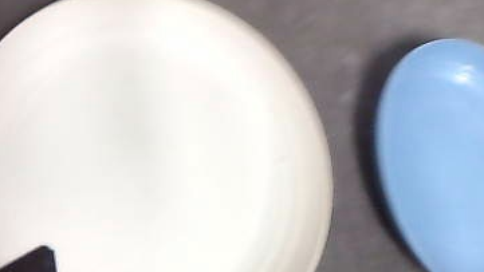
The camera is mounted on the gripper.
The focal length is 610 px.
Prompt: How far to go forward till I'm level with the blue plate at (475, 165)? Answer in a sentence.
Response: The axial distance from the jaws to the blue plate at (475, 165) is 12.7 inches.

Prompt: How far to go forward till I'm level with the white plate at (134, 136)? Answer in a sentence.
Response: The axial distance from the jaws to the white plate at (134, 136) is 8.2 inches.

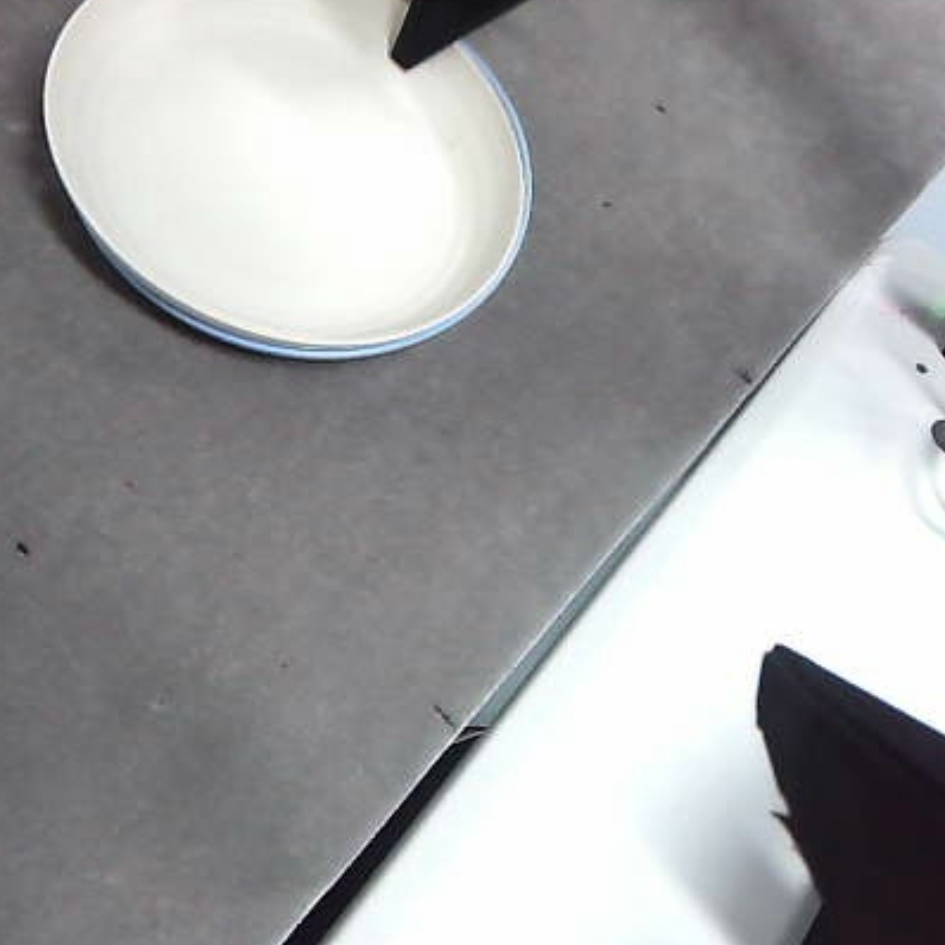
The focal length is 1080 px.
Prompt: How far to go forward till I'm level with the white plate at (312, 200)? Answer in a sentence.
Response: The axial distance from the jaws to the white plate at (312, 200) is 14.5 inches.

